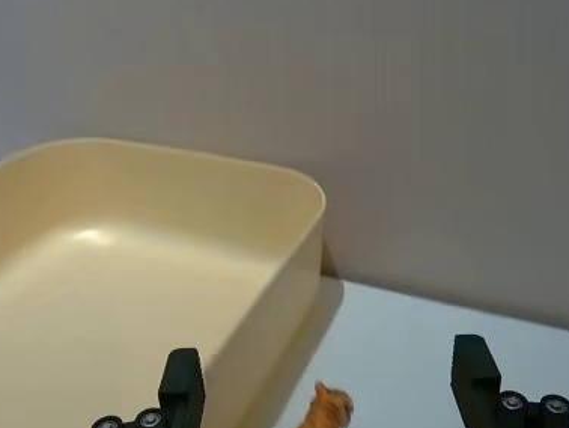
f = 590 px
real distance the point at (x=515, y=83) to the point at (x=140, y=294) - 285 mm
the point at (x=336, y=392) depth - 275 mm
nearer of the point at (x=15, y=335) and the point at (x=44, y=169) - the point at (x=15, y=335)
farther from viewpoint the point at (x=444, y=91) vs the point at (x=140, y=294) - the point at (x=140, y=294)
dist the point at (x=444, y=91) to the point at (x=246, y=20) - 132 mm
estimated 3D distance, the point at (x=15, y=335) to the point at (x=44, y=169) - 130 mm
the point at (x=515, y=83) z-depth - 332 mm
